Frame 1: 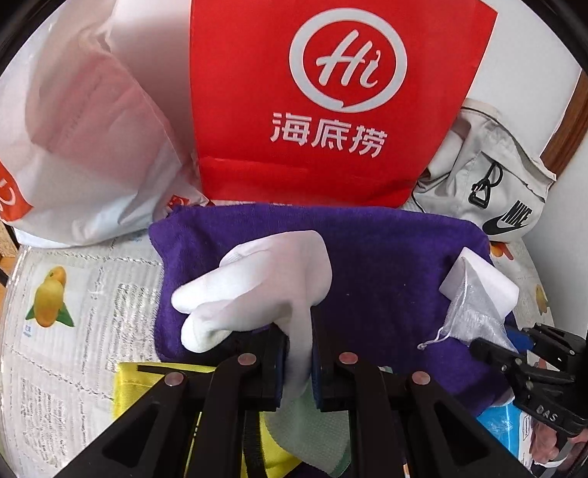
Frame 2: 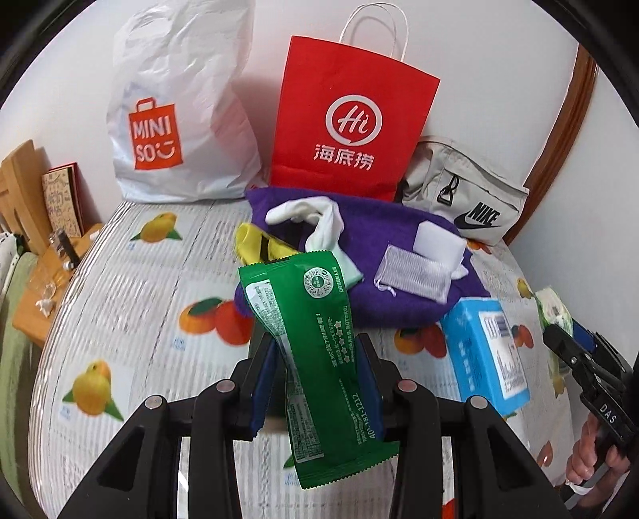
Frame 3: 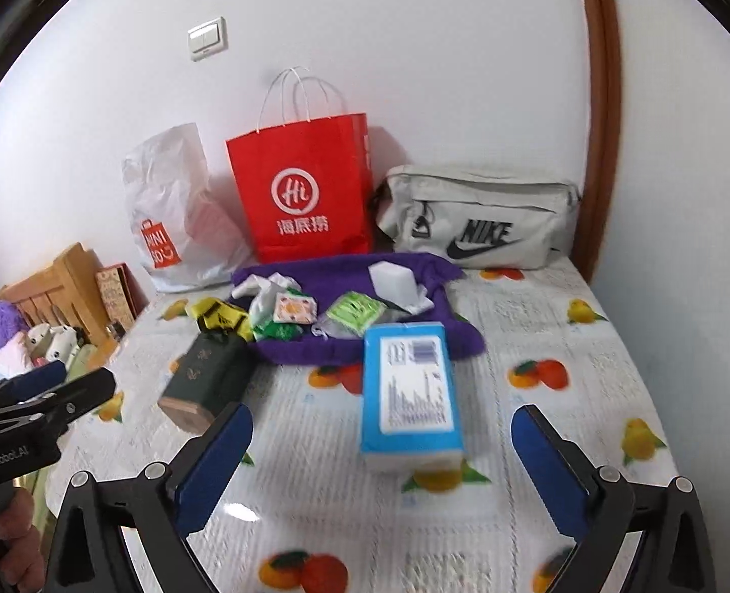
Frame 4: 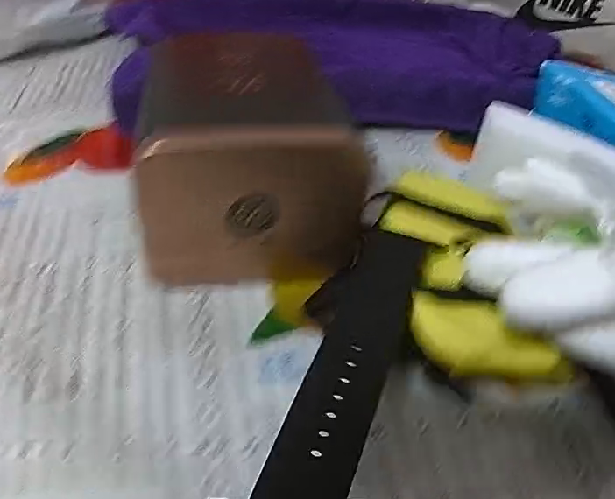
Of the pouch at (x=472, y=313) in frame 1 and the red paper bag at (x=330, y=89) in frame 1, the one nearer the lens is the red paper bag.
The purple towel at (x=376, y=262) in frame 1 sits 9in from the camera.
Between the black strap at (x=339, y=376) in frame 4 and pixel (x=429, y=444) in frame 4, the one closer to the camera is the black strap at (x=339, y=376) in frame 4.
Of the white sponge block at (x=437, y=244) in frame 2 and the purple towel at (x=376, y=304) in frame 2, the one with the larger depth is the white sponge block.
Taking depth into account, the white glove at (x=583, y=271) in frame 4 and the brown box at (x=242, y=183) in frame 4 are 4in apart.
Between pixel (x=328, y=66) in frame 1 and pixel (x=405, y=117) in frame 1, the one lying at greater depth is pixel (x=405, y=117) in frame 1.
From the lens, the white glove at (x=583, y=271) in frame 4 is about 5in away.
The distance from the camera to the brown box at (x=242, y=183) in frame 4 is 7in.
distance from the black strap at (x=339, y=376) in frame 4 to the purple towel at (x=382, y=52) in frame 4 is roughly 14in
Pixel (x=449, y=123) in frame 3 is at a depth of 21in.
